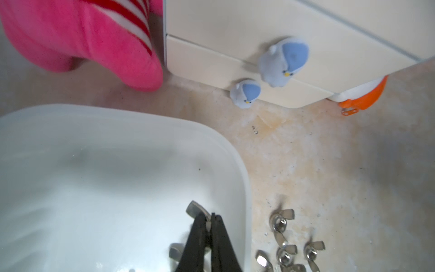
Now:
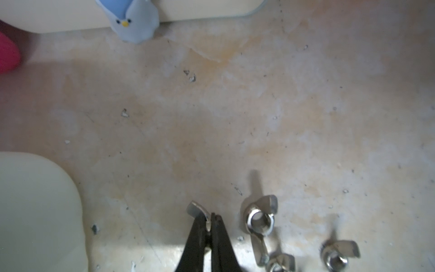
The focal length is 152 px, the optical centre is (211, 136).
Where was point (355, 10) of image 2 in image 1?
[332, 123]
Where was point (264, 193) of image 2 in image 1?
[282, 208]
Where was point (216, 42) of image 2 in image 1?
[271, 116]
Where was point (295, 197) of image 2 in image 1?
[296, 214]
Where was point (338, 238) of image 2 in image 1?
[313, 241]
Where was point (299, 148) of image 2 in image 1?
[301, 186]
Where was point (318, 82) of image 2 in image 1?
[314, 153]
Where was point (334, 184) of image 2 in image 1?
[314, 210]
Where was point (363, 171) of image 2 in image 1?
[327, 206]
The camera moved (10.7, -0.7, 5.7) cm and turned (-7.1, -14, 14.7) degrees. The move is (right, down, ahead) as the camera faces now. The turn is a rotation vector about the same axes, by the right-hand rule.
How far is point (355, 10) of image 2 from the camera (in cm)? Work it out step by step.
Match in image 1: (332, 123)
Lens distortion: small, but non-square pixels can throw off triangulation
Depth ≈ 11.3 cm
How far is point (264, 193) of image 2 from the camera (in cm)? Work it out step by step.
Match in image 1: (282, 208)
Lens distortion: small
Without the rotation = (282, 208) rotated by (7.1, 14, -14.7) degrees = (346, 169)
Disparity in x = 346 − 264 = 82 px
Pixels from centre = 346 − 211 = 135 px
Depth = (focal length × move right − pixels from centre × move ahead) / disparity = (152 × 10.7 − 135 × 5.7) / 82 = (1626.4 − 769.5) / 82 = 856.9 / 82 = 10.4 cm
